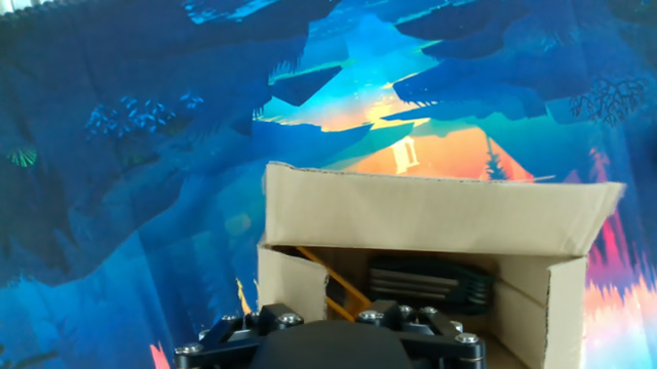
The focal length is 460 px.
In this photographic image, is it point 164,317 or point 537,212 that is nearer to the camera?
point 537,212

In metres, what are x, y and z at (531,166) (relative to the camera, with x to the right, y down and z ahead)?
(0.188, -0.023, 0.441)

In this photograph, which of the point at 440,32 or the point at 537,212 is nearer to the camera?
the point at 537,212

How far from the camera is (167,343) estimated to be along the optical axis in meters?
0.421

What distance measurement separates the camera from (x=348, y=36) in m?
0.423

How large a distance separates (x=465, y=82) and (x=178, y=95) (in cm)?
26.2

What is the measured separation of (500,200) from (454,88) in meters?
0.189

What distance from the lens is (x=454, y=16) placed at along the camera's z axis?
0.430 m

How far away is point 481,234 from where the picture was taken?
283 mm

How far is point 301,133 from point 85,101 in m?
0.190

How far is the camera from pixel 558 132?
0.442 m

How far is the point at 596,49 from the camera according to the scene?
441 mm

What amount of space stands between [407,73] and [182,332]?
313 mm

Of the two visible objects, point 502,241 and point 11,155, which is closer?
point 502,241

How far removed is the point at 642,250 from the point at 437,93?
25.4 cm

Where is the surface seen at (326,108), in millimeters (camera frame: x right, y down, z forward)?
(-5, -76, 424)

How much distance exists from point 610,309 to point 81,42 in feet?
1.803

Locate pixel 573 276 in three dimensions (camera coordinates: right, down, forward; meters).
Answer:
(0.150, 0.053, 0.290)

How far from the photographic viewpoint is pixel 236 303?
0.424m

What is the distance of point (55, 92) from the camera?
0.405m

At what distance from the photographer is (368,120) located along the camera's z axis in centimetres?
42.7
